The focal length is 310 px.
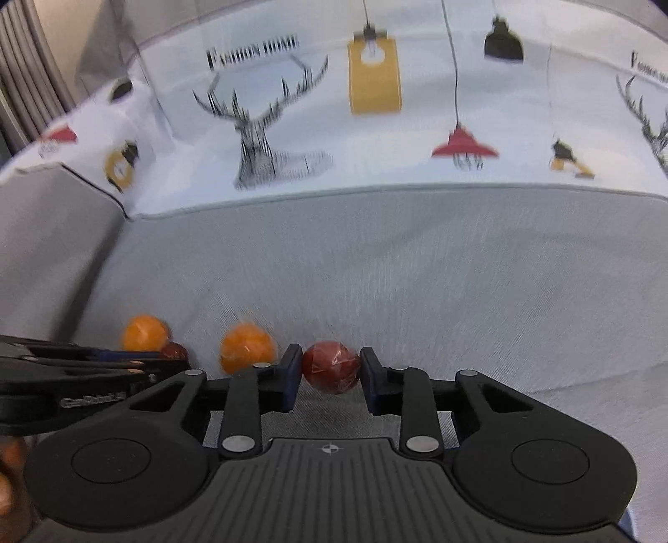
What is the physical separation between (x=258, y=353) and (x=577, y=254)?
26.1 cm

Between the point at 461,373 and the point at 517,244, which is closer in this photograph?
the point at 461,373

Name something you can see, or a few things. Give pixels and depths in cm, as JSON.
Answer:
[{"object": "date", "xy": [175, 351], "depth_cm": 19.1}, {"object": "round red fruit", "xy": [331, 366], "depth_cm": 12.6}]

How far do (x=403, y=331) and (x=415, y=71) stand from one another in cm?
30.2

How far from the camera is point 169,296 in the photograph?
259mm

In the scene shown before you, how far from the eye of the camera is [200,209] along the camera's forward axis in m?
0.339

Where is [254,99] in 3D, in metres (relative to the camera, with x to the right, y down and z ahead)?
(-0.104, -0.244, 0.361)

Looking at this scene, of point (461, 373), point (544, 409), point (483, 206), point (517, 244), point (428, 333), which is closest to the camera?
point (544, 409)

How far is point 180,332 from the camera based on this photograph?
0.764 ft

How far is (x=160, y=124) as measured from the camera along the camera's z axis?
389 millimetres

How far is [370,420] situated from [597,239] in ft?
0.825

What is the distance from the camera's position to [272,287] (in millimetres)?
244

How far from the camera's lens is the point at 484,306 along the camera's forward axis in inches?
7.79

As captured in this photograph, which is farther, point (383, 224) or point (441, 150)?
point (441, 150)

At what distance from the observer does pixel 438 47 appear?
279mm

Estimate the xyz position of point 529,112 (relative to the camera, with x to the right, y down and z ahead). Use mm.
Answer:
(247, -211, 291)

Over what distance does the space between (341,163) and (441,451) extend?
327 millimetres

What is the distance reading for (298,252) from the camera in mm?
264
